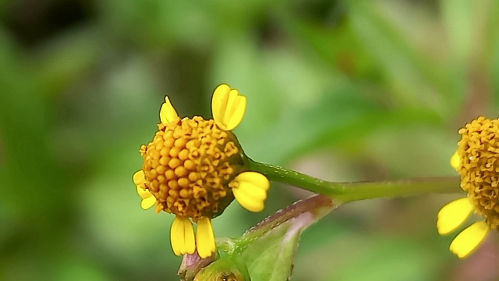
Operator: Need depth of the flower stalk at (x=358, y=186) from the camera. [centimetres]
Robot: 8.2 cm
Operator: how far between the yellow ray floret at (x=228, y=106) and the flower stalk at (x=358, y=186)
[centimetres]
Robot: 1.2 cm
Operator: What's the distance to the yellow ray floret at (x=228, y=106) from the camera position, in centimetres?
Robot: 8.0 cm
